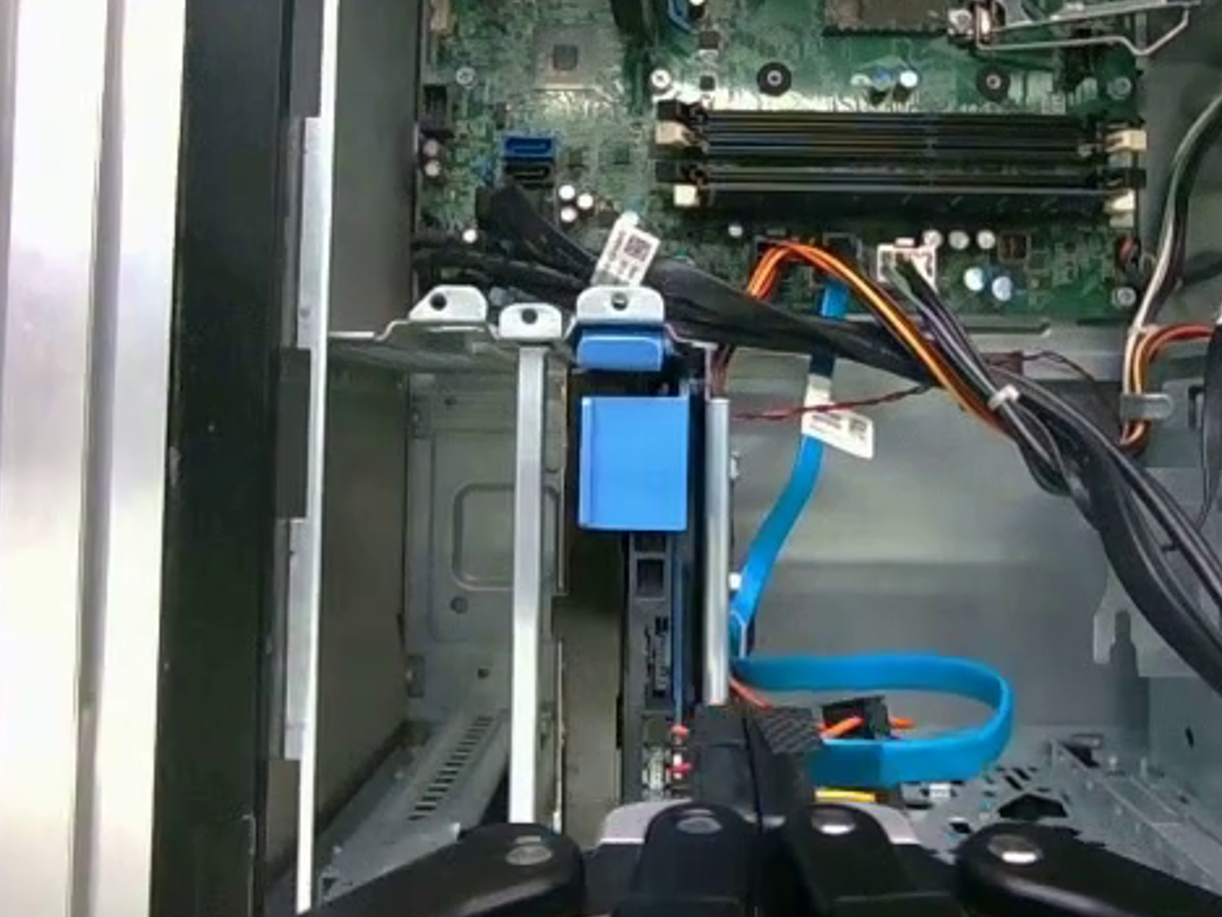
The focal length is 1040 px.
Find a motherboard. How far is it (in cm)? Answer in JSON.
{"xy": [714, 22], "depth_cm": 35.4}
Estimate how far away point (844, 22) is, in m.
0.352
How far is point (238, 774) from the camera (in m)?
0.184
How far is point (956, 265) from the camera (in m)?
0.348
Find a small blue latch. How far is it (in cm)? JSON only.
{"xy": [638, 434], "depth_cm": 20.4}
